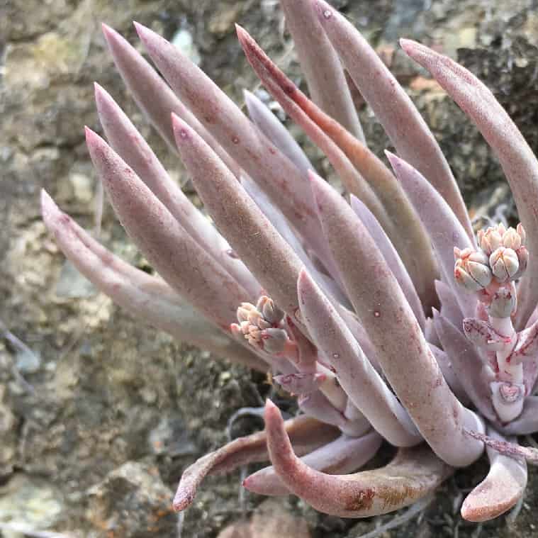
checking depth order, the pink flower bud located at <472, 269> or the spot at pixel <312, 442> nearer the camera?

the pink flower bud located at <472, 269>

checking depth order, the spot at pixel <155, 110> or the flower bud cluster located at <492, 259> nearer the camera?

the flower bud cluster located at <492, 259>

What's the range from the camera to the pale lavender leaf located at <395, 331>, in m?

0.21 metres

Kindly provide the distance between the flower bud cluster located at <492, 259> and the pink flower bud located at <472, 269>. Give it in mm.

4 millimetres

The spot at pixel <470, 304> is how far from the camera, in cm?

24 centimetres

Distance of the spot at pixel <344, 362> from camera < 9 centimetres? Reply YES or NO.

NO

